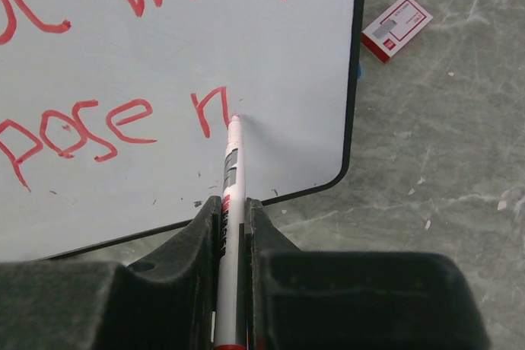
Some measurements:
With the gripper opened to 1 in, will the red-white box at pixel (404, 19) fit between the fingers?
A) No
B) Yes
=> A) No
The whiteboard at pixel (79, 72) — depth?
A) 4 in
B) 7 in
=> B) 7 in
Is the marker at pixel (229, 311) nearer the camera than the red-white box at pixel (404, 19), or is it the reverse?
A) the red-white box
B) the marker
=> B) the marker
